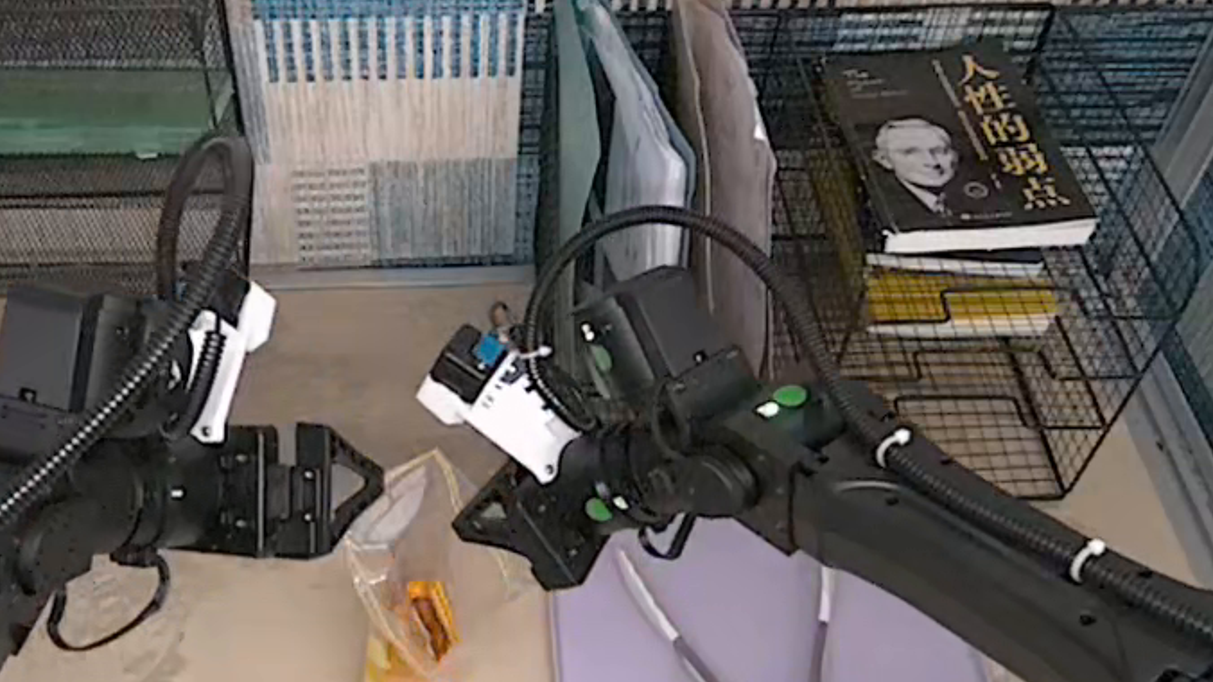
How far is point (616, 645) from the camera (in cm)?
98.2
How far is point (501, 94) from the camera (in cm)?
113.2
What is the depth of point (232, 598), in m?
1.025
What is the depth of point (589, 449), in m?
0.750
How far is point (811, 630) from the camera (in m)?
0.982
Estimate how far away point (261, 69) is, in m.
1.110
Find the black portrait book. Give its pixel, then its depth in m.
(951, 153), 0.997 m
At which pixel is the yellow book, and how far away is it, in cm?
(941, 295), 92.3 cm
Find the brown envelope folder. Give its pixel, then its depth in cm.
(725, 200), 102.4 cm
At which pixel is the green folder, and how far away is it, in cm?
(575, 31), 98.9 cm
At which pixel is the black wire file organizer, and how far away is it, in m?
(1012, 207), 0.954 m
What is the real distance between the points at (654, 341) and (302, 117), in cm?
56.2
